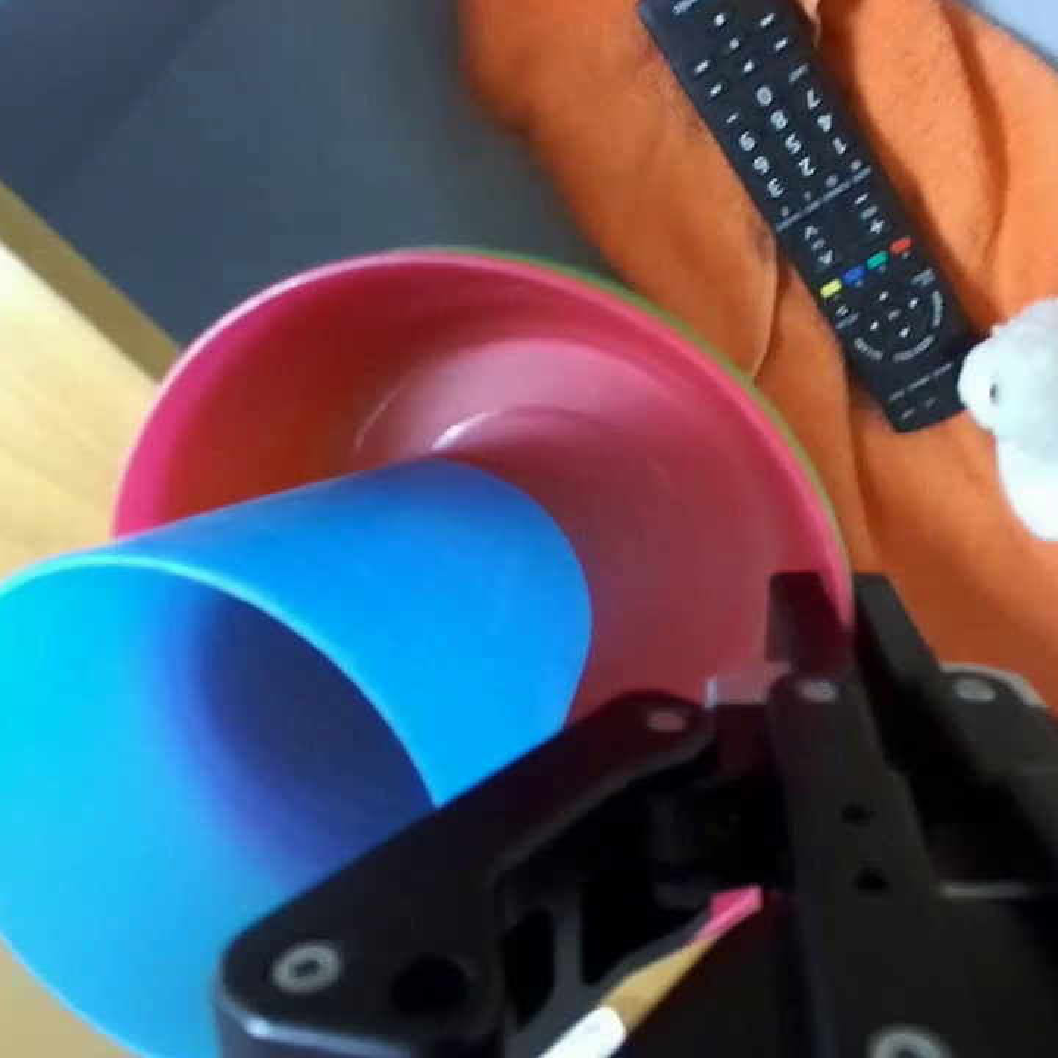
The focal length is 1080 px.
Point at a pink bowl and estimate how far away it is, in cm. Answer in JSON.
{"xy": [469, 357], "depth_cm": 18.7}
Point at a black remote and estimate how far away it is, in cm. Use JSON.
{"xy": [736, 46], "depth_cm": 40.7}
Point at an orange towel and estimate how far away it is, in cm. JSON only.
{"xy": [1051, 207], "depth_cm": 44.2}
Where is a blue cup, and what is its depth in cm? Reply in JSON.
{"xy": [247, 681], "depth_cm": 18.0}
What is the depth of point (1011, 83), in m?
0.431
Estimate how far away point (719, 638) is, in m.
0.186
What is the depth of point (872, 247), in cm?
43.8
